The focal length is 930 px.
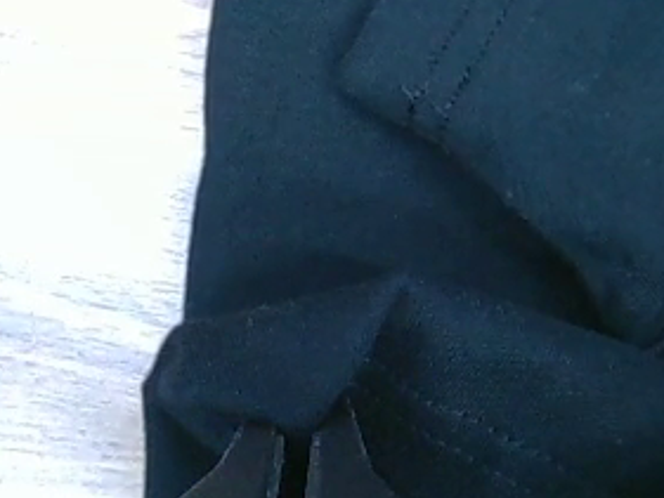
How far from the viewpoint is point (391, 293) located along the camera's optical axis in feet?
0.511

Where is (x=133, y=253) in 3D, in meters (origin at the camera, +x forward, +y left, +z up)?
(0.172, 0.037, -0.001)

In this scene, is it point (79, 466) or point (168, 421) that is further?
point (79, 466)

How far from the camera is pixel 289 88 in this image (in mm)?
169

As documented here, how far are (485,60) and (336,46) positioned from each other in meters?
0.027

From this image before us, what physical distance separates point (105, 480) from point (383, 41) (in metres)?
0.096

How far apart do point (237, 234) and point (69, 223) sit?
0.032 meters

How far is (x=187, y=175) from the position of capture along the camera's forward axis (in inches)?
6.79

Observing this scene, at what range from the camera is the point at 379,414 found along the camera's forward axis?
15.9 centimetres

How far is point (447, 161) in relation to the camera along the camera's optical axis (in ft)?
0.557

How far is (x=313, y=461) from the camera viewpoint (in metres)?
0.112

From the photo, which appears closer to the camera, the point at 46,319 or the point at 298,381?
the point at 298,381

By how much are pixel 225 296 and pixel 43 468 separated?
1.90 inches

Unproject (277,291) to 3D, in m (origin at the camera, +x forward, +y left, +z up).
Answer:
(0.169, 0.010, -0.008)

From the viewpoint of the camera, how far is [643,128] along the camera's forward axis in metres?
0.166

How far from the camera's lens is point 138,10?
171 mm

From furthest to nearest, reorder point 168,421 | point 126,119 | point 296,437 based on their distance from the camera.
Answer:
1. point 126,119
2. point 168,421
3. point 296,437

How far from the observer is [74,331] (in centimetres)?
17.2

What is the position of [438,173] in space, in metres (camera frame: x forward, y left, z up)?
(0.170, -0.019, 0.014)

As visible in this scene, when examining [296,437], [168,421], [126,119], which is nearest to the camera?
[296,437]

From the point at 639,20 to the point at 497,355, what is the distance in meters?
0.067

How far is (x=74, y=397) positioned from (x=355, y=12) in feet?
0.289

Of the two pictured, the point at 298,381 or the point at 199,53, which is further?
the point at 199,53
